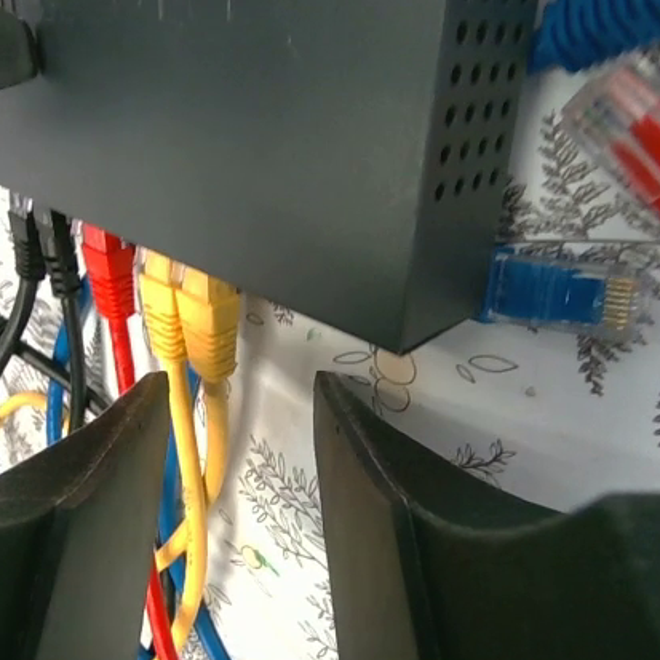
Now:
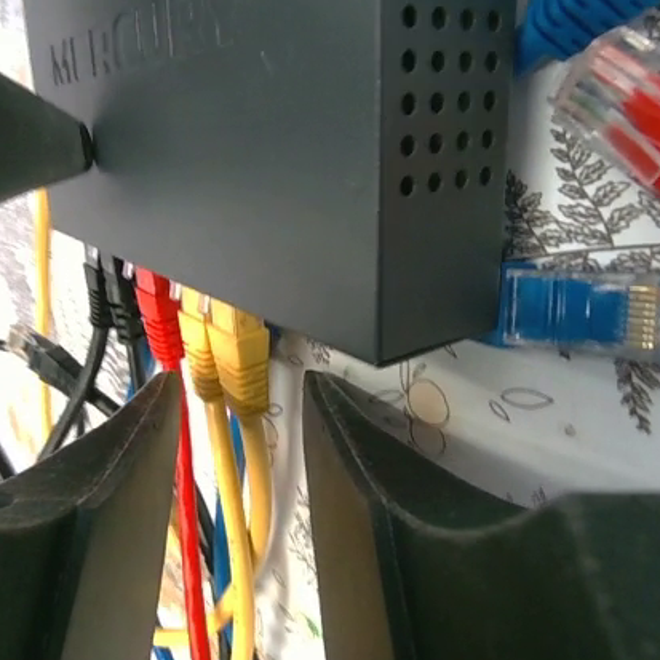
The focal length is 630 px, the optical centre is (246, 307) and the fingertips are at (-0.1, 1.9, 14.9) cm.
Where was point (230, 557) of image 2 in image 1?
[184, 503]
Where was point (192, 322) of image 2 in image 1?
[157, 285]
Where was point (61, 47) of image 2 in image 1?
out of view
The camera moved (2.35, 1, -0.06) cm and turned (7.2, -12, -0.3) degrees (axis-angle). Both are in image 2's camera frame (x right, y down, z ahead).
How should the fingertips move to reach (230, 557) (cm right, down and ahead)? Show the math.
In image 1: (184, 503)
Lens distortion: small
With the camera's turn undone = (184, 503) rotated by (-7.2, 12, 0.3) degrees = (316, 594)
Parallax in x = 316 − 230 = 86 px
Pixels from centre = 316 − 246 = 70 px
Depth = (focal length × move right − pixels from centre × move ahead) / parallax = (630 × 2.35 − 70 × (-0.06)) / 86 = (1480.5 − (-4.2)) / 86 = 1484.7 / 86 = 17.3 cm
Right of the camera = (x − centre x) × depth / focal length = (230 − 246) × 17.3 / 630 = -0.4 cm
Down from the camera = (y − centre y) × depth / focal length = (557 − 307) × 17.3 / 630 = 6.9 cm
From the fingertips = (right, down, depth) − fingertips = (-0.4, 6.9, 17.3) − (-0.1, 1.9, 14.9) = (-0.3, 5.0, 2.4) cm
If I closed now, would that point be between the fingertips? no
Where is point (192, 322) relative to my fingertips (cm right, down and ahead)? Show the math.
In image 1: (157, 285)
Lens distortion: small
With the camera's turn undone = (157, 285) rotated by (-7.2, 12, 0.3) degrees = (290, 364)
Parallax in x = 290 − 192 = 98 px
Pixels from centre = 290 − 246 = 44 px
Depth = (focal length × move right − pixels from centre × move ahead) / parallax = (630 × 2.35 − 44 × (-0.06)) / 98 = (1480.5 − (-2.64)) / 98 = 1483.14 / 98 = 15.1 cm
Right of the camera = (x − centre x) × depth / focal length = (192 − 246) × 15.1 / 630 = -1.3 cm
Down from the camera = (y − centre y) × depth / focal length = (322 − 307) × 15.1 / 630 = 0.4 cm
From the fingertips = (right, down, depth) − fingertips = (-1.3, 0.4, 15.1) − (-0.1, 1.9, 14.9) = (-1.2, -1.5, 0.2) cm
If I closed now, would that point be between the fingertips? maybe
